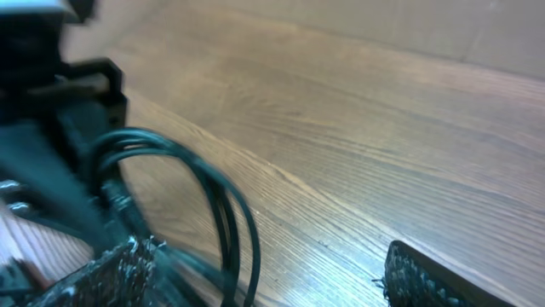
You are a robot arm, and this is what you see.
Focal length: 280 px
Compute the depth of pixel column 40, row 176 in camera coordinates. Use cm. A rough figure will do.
12 cm.
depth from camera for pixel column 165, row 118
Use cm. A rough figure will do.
60 cm.
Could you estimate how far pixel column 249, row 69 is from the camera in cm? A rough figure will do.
64 cm.
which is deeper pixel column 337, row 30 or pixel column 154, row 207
Pixel column 337, row 30.
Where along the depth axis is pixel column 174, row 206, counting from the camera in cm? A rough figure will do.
47 cm.
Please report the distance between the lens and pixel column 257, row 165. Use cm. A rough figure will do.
49 cm.
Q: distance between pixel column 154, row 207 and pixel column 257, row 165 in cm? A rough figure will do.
19 cm.
